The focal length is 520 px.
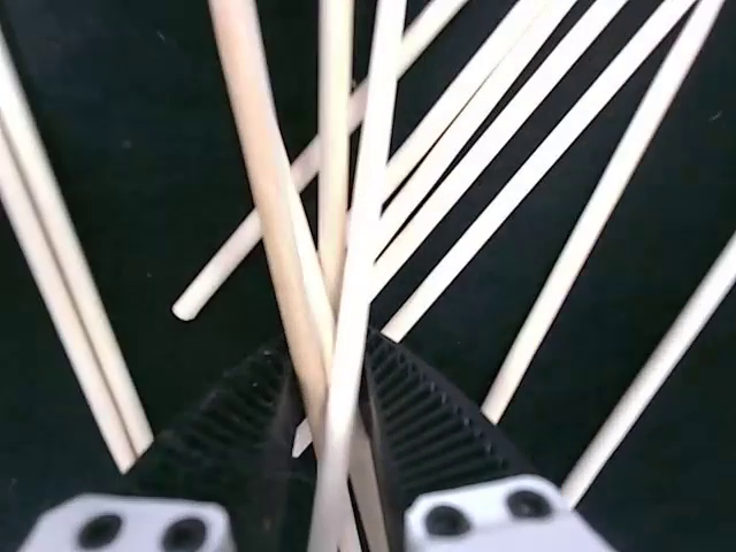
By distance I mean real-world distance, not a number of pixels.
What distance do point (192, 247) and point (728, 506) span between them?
0.187 metres

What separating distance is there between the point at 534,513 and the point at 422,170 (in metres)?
0.086

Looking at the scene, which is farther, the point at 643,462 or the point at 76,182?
the point at 643,462

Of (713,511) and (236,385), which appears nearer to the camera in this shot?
(236,385)

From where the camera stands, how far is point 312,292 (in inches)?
4.92

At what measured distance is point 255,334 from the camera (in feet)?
0.472

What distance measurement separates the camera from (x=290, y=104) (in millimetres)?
131

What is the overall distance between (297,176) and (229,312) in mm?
42

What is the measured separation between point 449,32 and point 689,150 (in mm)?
73

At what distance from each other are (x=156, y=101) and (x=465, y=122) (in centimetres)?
7.7

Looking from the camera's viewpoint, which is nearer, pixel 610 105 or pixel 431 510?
pixel 431 510

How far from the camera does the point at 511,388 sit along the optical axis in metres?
0.151

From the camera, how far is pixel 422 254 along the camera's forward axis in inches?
5.61

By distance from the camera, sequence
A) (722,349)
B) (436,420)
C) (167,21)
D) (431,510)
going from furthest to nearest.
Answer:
(722,349), (167,21), (436,420), (431,510)

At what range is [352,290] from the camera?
129mm

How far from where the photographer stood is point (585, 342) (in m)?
0.151

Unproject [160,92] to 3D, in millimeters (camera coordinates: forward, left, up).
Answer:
(129, 49, 43)

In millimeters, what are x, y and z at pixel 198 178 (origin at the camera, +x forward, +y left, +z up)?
(134, 42, 23)

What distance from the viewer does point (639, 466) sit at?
0.163m

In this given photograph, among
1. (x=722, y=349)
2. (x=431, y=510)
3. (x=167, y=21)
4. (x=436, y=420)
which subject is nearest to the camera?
(x=431, y=510)

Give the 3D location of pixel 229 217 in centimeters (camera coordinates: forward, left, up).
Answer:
(13.7, 3.5, 1.3)

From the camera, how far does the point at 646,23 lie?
13.2 centimetres
